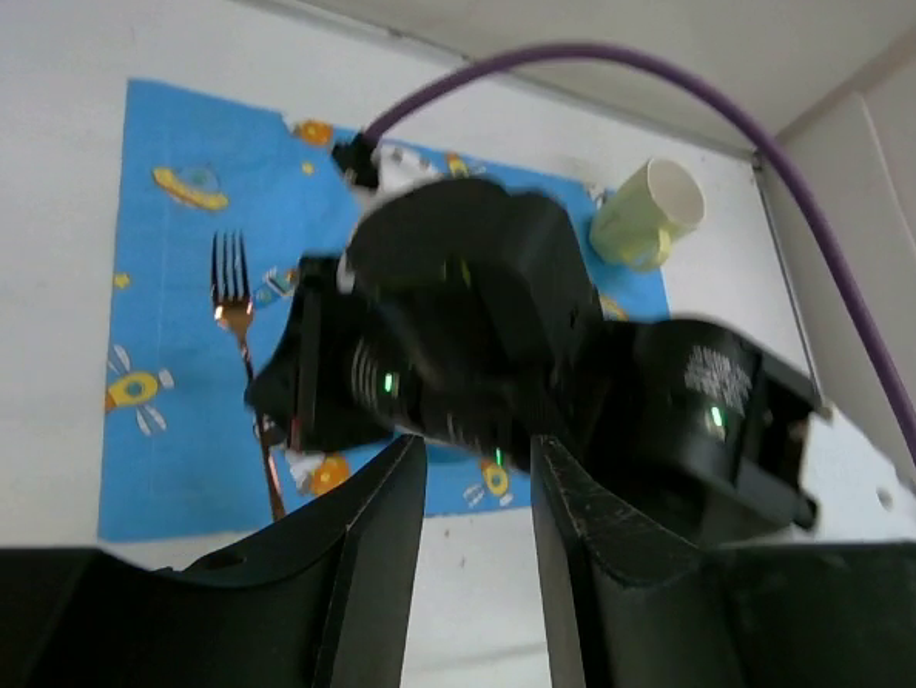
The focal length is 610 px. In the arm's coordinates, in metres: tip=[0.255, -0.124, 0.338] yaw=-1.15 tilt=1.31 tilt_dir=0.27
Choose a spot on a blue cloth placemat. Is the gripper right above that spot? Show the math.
Blue cloth placemat: pixel (213, 165)
Going straight down, the gripper lands at: (259, 557)
Error right in the image ≈ -0.079 m
Error up in the image ≈ 0.301 m
Image right, in the arm's axes = (cos(yaw), sin(yaw)) = (cos(-1.15), sin(-1.15)) = (0.408, -0.913)
Image up, in the arm's axes = (-sin(yaw), cos(yaw)) = (0.913, 0.408)
Move = error right × image right + error up × image up = -0.079 × (0.408, -0.913) + 0.301 × (0.913, 0.408) = (0.243, 0.195) m
Target = tip + move = (0.255, -0.124) + (0.243, 0.195) = (0.498, 0.071) m
Distance to move = √(0.243² + 0.195²) = 0.312 m
Lined up (within 0.02 m)? 0.312 ≥ 0.02, so no
